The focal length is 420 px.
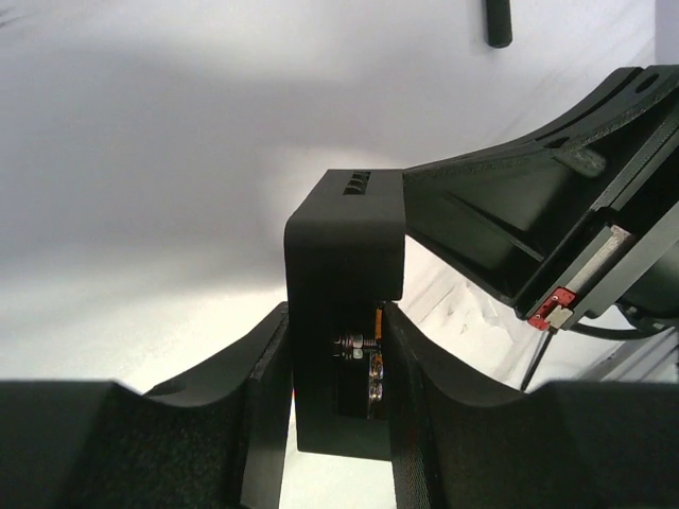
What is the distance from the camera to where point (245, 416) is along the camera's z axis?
0.07 metres

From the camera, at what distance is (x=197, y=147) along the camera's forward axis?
20.5cm

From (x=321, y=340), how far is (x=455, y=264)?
0.08 m

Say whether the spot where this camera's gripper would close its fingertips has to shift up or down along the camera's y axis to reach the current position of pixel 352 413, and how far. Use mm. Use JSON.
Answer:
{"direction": "down", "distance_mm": 33}

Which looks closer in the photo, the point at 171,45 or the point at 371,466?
the point at 171,45

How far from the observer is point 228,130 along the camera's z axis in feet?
0.70

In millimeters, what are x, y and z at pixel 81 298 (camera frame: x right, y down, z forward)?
(-114, 19, 181)

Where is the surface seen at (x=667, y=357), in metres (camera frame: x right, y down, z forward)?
(0.489, 0.151, 0.611)

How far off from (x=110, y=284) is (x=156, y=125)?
0.08 metres

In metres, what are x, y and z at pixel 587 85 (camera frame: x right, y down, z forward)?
(0.253, -0.175, 0.420)

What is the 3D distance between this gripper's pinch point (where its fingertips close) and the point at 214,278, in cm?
8.8

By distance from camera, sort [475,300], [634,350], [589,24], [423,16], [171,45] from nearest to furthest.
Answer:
[171,45], [423,16], [475,300], [589,24], [634,350]

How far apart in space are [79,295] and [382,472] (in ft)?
0.75

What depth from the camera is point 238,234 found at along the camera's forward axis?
0.723ft

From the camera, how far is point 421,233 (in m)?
0.18

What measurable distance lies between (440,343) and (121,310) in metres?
0.22

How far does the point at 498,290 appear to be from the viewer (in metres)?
0.17

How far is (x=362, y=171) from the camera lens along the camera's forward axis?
7.02 inches

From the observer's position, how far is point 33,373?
173 mm

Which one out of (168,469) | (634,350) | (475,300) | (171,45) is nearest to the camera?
(168,469)

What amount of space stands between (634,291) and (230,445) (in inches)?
6.76

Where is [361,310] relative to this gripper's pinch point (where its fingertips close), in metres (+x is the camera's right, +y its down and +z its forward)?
(0.013, -0.002, -0.027)

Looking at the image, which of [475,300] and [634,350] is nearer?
[475,300]

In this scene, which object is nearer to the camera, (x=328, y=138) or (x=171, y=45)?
(x=171, y=45)

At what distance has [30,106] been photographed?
16.6 centimetres

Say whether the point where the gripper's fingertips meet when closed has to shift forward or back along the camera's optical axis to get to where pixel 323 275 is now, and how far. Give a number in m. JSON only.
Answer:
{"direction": "back", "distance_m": 0.032}

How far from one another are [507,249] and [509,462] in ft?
0.48
